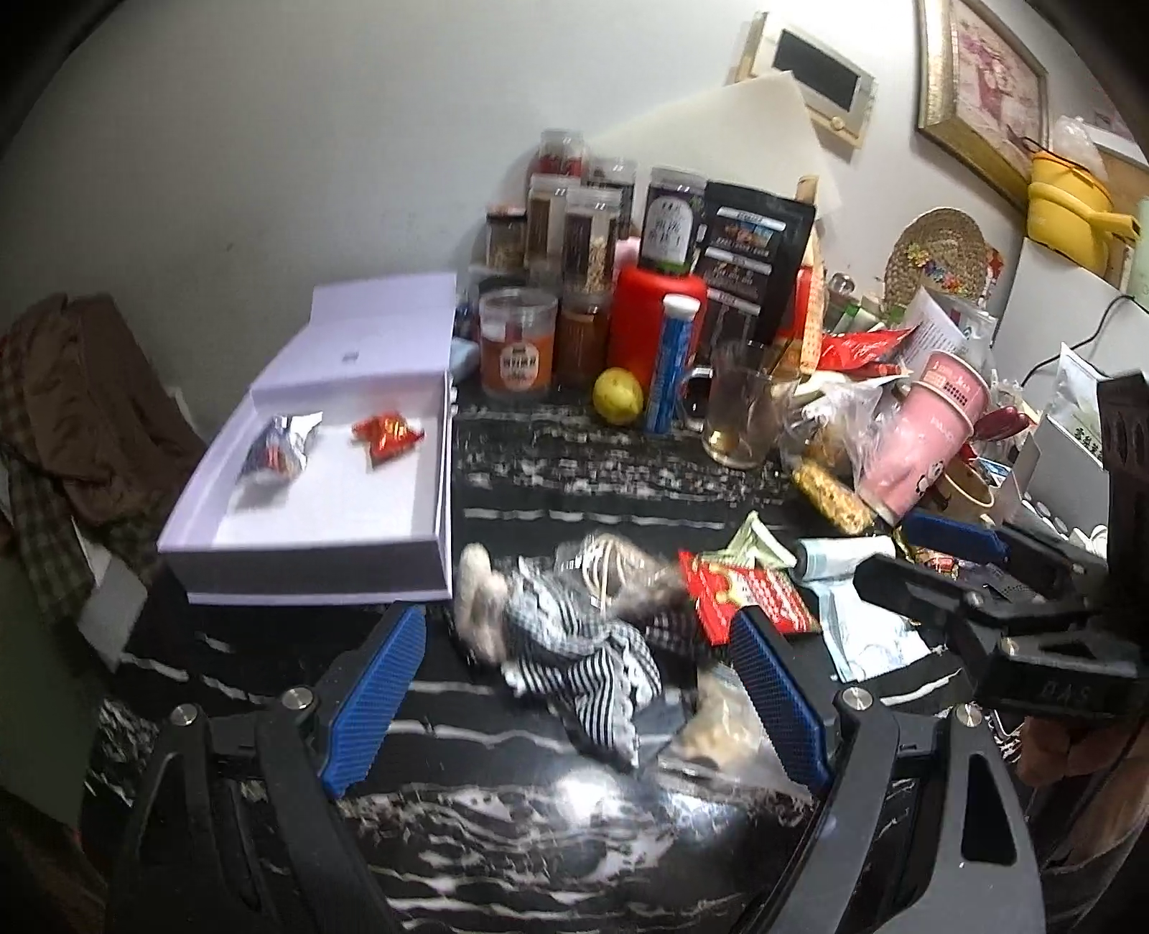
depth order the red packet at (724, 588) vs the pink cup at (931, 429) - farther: The pink cup.
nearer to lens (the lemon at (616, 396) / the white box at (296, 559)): The white box.
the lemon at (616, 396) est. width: 2.2 inches.
